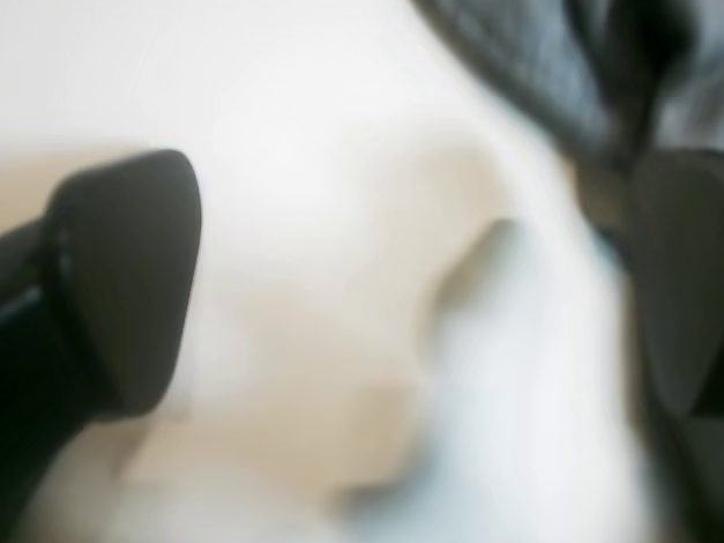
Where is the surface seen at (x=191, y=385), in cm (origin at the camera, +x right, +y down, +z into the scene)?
(-3.1, 2.1, 12.3)

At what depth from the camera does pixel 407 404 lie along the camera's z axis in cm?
13.0

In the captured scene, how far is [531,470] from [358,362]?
4.5 cm

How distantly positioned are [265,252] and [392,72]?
4.7 cm

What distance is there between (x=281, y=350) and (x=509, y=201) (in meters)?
0.059

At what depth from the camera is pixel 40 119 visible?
0.118 m

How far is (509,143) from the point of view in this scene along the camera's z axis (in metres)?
0.138

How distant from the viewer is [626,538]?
138 millimetres

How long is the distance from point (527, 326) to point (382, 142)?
5.1 cm

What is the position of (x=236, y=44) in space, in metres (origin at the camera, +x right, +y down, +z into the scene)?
(-0.025, -0.046, 0.127)

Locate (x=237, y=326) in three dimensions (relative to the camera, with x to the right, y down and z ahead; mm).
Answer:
(-23, 10, 124)

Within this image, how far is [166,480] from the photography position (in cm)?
12.1

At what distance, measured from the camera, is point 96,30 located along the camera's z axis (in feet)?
0.395

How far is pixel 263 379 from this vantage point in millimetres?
125

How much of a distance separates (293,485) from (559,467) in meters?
0.057

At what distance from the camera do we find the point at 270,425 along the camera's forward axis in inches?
4.92

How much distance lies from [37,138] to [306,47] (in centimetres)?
5.3

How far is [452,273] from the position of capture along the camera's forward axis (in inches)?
5.27
